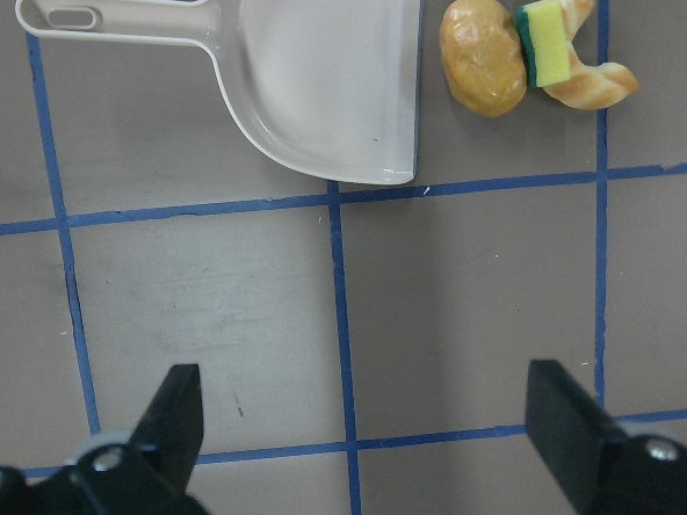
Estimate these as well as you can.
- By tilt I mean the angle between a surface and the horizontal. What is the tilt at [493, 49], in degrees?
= 5
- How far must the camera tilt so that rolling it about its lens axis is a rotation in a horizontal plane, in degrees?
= 13
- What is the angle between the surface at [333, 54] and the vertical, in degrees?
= 89
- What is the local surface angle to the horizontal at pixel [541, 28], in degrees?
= 19
